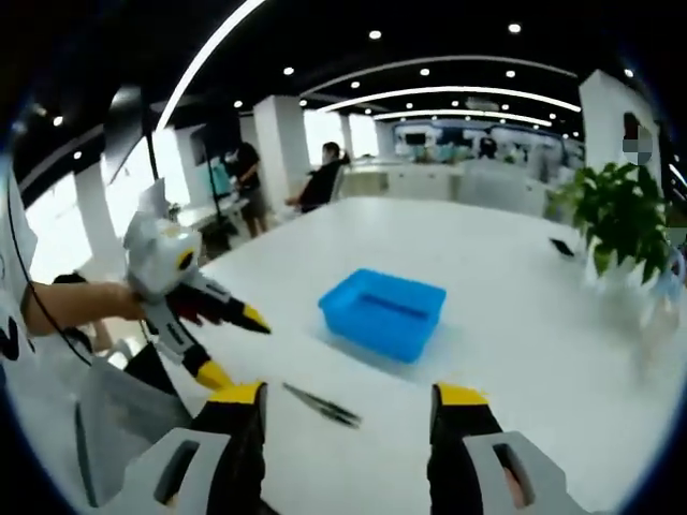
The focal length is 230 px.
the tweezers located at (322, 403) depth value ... 250mm.
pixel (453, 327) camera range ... 332mm.
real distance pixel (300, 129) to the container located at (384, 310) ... 4082mm.
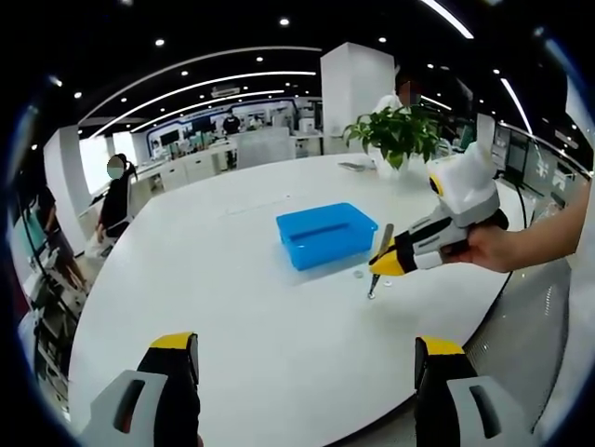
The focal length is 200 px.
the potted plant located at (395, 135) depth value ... 554mm.
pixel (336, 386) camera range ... 178mm.
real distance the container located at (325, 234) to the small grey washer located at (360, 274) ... 130mm.
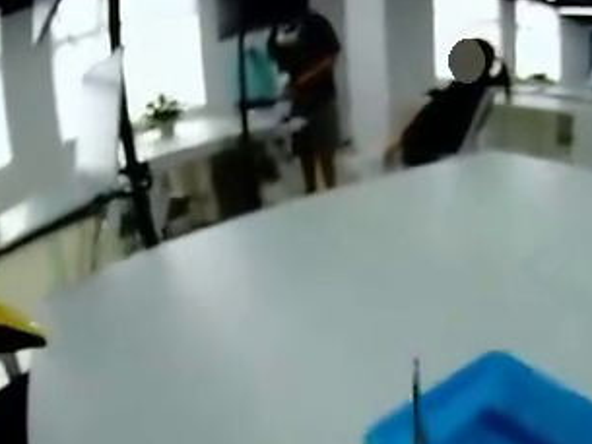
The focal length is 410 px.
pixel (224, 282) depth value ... 553mm.
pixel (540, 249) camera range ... 495mm.
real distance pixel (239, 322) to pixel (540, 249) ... 412mm.
